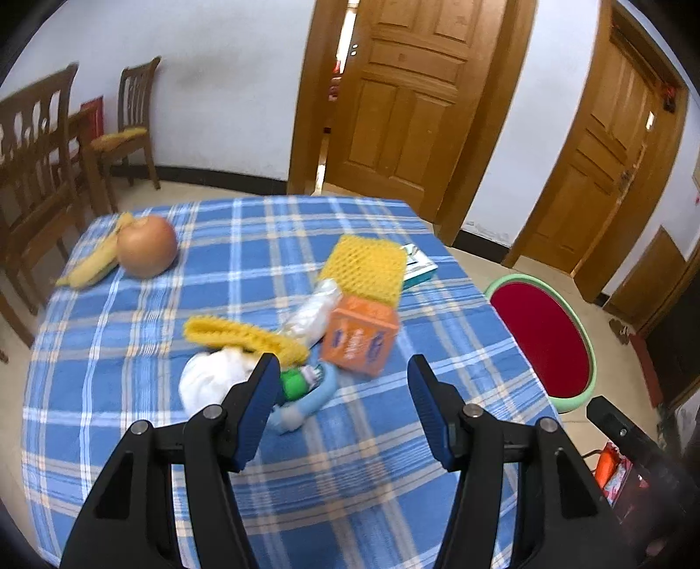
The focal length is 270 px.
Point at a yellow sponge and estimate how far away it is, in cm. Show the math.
Location: (365, 267)
Edge pixels: (329, 256), (403, 277)
Span in the image = √((403 − 329)² + (277 − 256)²) = 77 px
Real span ≈ 7.9 cm
Distance from the camera = focal length × real span ÷ span in the image = 270 × 7.9 ÷ 77 = 27.7 cm
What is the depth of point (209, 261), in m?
0.274
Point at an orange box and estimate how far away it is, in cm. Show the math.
Location: (361, 332)
Edge pixels: (327, 326), (392, 344)
Span in the image = √((392 − 327)² + (344 − 326)²) = 67 px
Real span ≈ 4.9 cm
Distance from the camera = focal length × real span ÷ span in the image = 270 × 4.9 ÷ 67 = 19.7 cm
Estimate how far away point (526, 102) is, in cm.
80.2
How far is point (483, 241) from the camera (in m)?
1.376
